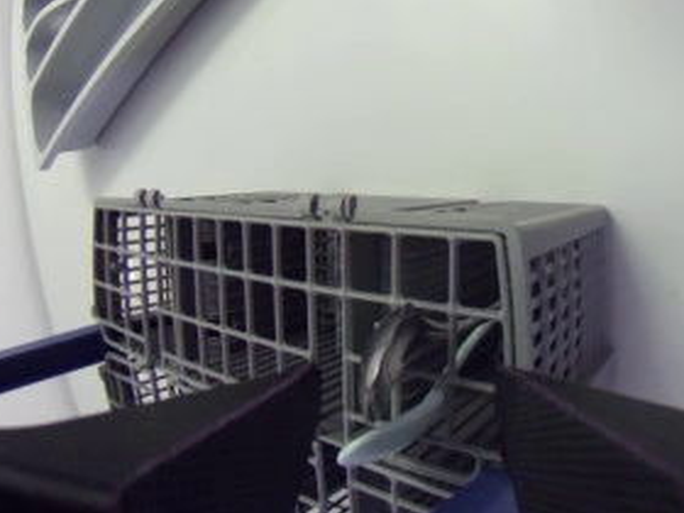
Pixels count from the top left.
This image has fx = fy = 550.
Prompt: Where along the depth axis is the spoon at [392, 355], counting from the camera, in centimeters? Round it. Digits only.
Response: 14

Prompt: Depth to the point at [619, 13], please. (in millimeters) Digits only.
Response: 198

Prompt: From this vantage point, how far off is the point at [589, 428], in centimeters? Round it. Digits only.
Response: 6

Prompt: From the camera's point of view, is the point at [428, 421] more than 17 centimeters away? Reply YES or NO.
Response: NO

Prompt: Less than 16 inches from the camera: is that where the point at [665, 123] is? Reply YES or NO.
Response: YES

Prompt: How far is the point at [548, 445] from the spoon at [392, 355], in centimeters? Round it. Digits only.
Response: 7

